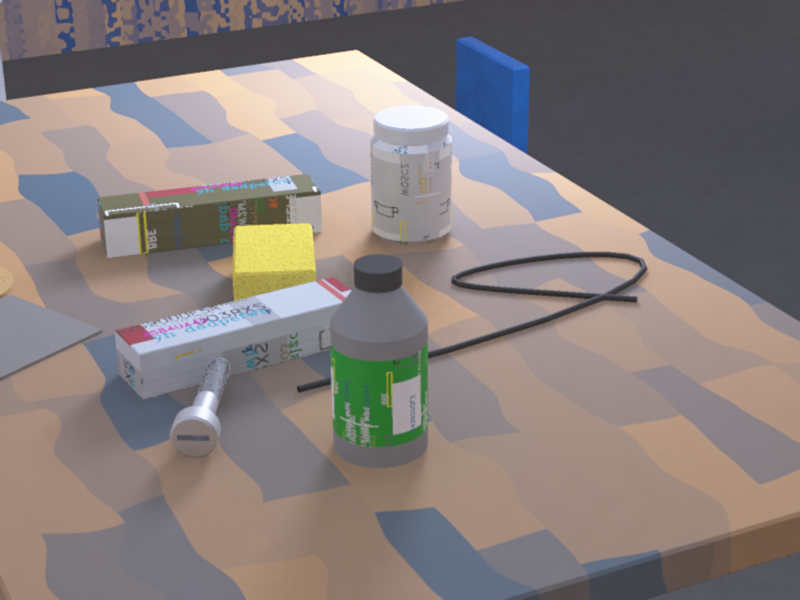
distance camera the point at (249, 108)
169 cm
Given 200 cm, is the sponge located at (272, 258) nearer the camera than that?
yep
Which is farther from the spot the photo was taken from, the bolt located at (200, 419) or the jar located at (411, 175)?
the jar
